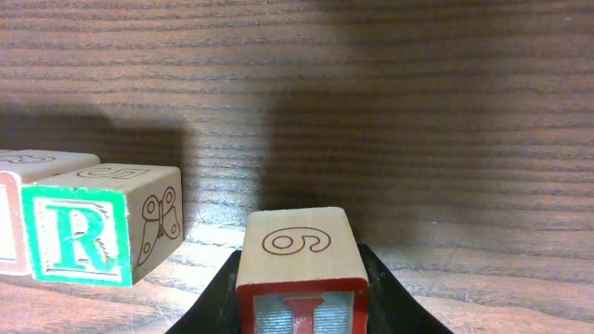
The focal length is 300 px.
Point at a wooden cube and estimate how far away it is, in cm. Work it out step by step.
Position in the image: (302, 275)
Edge pixels: (238, 270), (365, 270)
Size in pixels = 365 − 238 = 127 px
Real size ≈ 3.0 cm
Depth = focal length × real size / size in pixels = 300 × 3.0 / 127 = 7.1 cm
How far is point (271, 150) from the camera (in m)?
0.100
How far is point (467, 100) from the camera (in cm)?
9.1
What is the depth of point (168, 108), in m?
0.101
